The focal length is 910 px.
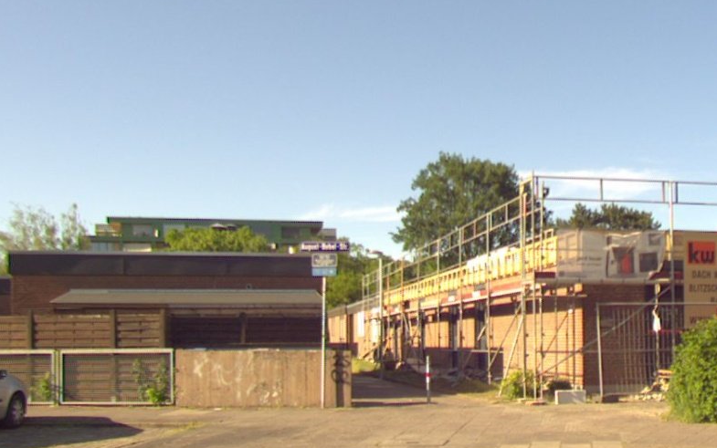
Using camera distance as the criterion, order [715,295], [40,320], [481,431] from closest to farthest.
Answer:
1. [481,431]
2. [715,295]
3. [40,320]

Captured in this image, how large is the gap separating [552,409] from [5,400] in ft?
31.2

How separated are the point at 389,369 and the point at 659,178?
63.7 feet

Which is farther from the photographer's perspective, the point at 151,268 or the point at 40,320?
the point at 151,268

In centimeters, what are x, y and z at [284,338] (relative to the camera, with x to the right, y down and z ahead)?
(-167, 260, 2131)

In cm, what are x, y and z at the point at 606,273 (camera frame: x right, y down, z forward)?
(504, 94, 1806)

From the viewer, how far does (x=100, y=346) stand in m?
19.4

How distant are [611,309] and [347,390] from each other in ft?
19.5

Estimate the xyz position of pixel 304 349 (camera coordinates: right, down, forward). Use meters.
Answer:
(-1.16, 2.72, 20.46)

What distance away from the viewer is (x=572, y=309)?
19.3 m

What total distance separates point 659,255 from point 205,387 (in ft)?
31.6

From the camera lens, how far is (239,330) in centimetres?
2123

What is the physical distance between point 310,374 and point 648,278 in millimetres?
7290

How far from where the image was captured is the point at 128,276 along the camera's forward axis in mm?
23661

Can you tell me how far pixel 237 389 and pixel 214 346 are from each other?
6.51ft

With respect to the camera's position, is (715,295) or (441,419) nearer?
(441,419)

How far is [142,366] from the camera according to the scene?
19.1m

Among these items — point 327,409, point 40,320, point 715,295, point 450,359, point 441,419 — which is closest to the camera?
point 441,419

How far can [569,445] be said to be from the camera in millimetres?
11038

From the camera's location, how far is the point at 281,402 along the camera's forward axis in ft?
59.7

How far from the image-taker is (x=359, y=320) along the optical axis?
5377 cm

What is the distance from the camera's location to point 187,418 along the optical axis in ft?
54.2

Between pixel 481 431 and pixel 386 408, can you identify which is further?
pixel 386 408
